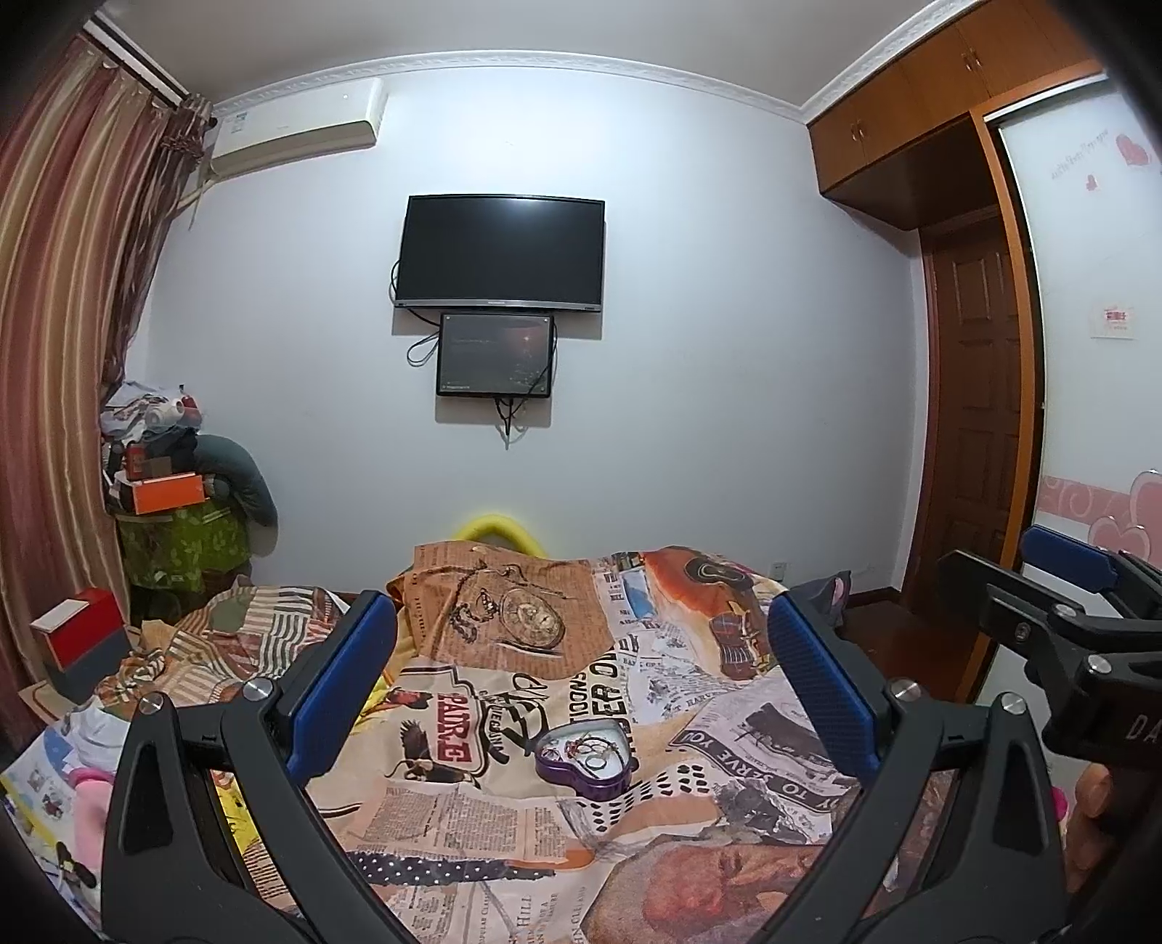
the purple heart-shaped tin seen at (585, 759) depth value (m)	0.380
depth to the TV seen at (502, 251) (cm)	139.9
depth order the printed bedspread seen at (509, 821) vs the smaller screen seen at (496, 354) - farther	smaller screen
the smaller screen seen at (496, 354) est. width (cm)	40.2
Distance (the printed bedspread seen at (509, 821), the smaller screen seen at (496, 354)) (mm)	1360
